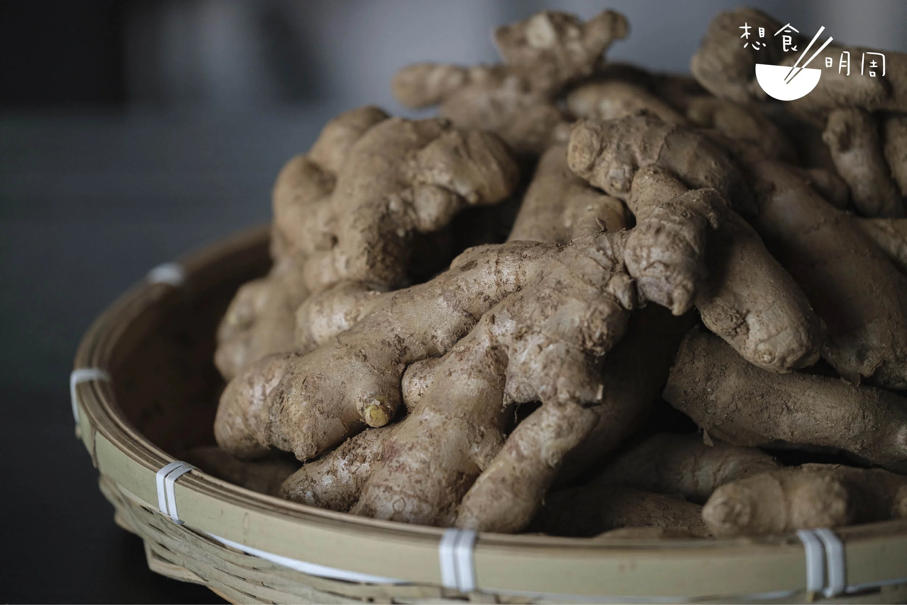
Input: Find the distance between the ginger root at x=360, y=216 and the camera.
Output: 0.436 m
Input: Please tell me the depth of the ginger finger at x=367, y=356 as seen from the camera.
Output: 0.402 m
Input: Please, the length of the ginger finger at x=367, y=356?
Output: 0.119 m
